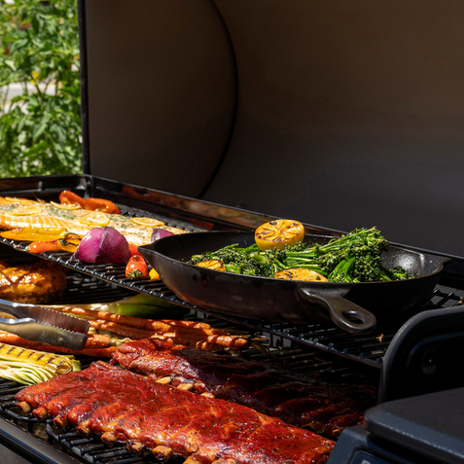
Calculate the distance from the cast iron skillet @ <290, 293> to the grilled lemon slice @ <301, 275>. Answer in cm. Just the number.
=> 8
